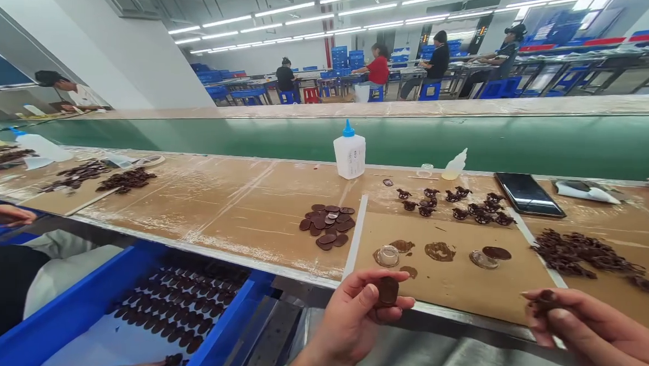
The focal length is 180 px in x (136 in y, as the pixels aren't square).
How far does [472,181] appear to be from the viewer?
17.32 inches

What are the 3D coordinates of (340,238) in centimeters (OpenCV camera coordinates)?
(3.4, 14.6, 34.7)

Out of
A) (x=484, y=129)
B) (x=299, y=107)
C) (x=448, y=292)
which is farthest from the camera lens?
(x=299, y=107)

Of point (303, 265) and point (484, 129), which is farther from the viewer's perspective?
point (484, 129)

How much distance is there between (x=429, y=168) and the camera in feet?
1.52

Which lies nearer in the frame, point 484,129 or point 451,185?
point 451,185

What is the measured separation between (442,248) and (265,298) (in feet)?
1.55

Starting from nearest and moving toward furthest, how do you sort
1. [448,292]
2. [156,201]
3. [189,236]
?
[448,292]
[189,236]
[156,201]

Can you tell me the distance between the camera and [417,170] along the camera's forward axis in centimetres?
49.4

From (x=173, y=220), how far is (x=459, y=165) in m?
0.74

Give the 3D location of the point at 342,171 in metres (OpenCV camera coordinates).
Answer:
(0.053, -0.041, 0.482)

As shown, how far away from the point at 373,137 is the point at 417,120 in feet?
0.87

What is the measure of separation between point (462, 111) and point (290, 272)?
1211 millimetres

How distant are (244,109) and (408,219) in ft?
5.61

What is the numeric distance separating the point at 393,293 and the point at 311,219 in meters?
0.23

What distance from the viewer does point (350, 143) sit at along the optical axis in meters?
0.42

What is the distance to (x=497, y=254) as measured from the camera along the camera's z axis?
0.24 metres

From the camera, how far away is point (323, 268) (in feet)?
0.99

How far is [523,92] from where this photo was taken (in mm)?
3090

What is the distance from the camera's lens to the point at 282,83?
12.407ft

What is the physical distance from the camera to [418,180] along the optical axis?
1.538ft

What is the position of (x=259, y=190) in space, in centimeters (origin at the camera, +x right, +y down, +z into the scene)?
(-18.4, 2.6, 51.2)
